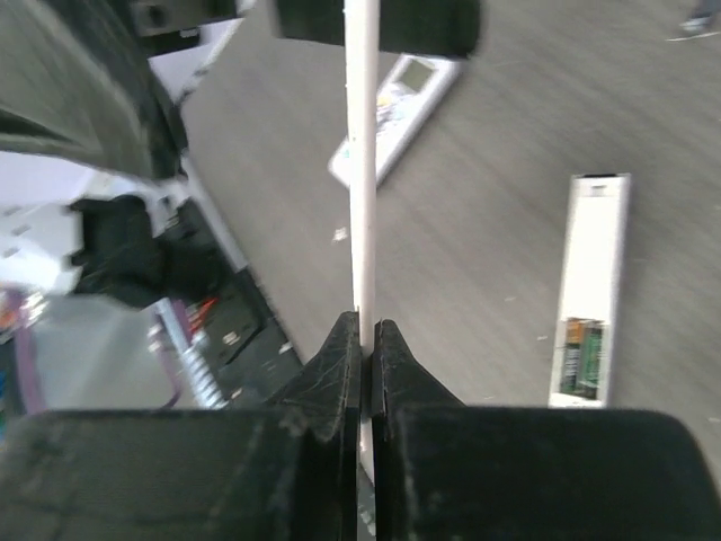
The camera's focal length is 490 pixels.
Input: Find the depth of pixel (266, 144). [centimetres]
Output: approx. 51.9 centimetres
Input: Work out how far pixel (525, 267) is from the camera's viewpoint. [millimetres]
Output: approx. 338 millimetres
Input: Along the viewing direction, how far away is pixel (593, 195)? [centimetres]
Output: approx. 29.8 centimetres
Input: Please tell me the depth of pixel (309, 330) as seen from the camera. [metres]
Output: approx. 0.443 metres
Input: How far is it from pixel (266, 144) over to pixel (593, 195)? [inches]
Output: approx. 13.4 inches
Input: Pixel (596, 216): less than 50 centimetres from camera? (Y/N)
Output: Y
